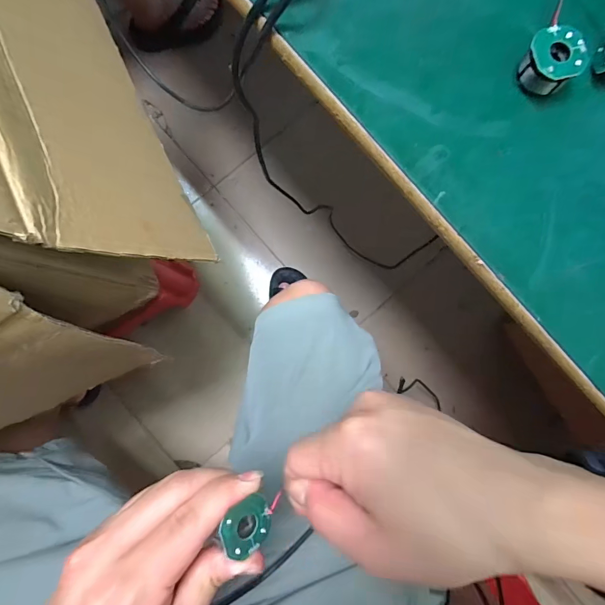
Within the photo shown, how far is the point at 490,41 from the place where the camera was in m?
0.244

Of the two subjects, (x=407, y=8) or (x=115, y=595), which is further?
(x=407, y=8)

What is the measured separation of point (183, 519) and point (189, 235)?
29.1 centimetres

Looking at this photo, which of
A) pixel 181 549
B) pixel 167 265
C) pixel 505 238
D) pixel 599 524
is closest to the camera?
pixel 599 524

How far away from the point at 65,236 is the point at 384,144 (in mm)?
221

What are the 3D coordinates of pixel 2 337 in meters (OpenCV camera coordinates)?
(-0.198, 0.023, 0.265)

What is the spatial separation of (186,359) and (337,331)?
0.668 m

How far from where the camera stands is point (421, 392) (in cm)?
94.6

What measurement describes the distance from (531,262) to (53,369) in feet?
1.334

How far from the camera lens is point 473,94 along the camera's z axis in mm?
239

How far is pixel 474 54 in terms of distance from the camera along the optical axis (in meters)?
0.243

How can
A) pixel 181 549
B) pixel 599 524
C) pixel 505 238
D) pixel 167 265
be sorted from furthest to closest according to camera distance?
pixel 167 265 > pixel 505 238 > pixel 181 549 > pixel 599 524

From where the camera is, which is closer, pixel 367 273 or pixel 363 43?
pixel 363 43

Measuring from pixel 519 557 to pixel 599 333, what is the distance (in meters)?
0.140

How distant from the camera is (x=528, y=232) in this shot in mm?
231

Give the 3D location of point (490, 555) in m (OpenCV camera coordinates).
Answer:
(0.077, 0.104, 0.159)

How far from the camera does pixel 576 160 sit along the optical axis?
23.5 cm

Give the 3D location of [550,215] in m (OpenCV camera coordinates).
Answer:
(0.148, -0.052, 0.232)

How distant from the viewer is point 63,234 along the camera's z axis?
0.275m

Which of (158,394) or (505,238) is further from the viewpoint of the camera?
(158,394)

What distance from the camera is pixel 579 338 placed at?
8.89 inches

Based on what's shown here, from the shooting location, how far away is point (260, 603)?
33.9 centimetres

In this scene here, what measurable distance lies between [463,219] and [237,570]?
0.752 ft
